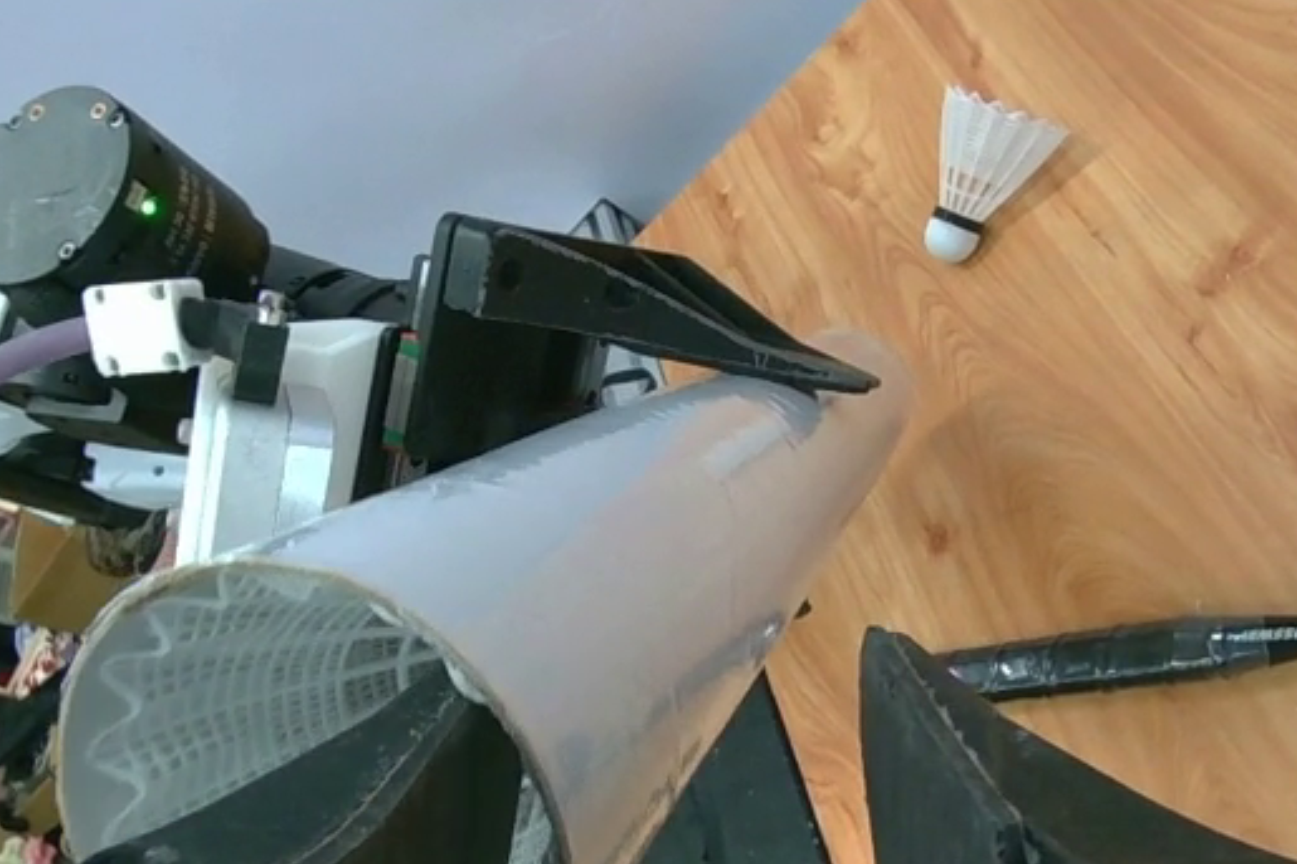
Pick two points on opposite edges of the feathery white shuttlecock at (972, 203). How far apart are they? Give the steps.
True span ≈ 7.4 cm
Opposite edges: (951, 260), (1008, 109)
Span in pixels = √((1008 − 951)² + (260 − 109)²) = 161 px
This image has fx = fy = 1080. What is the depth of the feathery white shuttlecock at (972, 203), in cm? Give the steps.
Depth = focal length × true span ÷ span in pixels = 1080 × 7.4 ÷ 161 = 49.6 cm
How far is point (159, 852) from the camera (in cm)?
7.4
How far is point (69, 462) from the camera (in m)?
0.550
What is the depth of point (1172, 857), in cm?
7.1
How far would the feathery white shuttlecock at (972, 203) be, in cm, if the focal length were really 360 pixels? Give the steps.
Depth = focal length × true span ÷ span in pixels = 360 × 7.4 ÷ 161 = 16.5 cm
